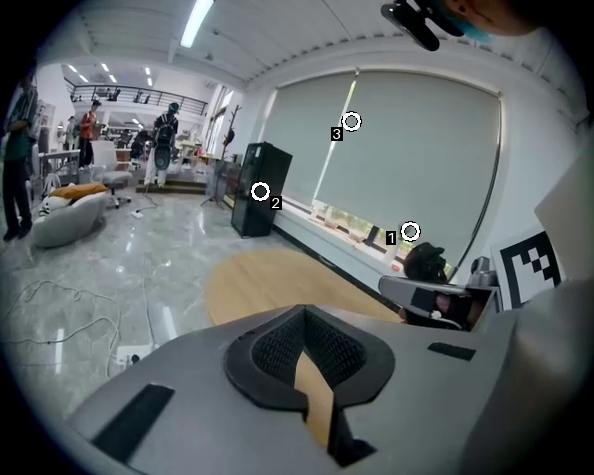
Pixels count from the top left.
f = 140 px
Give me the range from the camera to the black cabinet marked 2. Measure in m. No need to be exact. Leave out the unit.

1.4

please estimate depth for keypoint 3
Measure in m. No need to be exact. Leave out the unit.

1.3

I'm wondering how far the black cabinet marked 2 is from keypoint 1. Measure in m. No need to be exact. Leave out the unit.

1.5

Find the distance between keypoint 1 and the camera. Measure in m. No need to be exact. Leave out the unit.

1.1

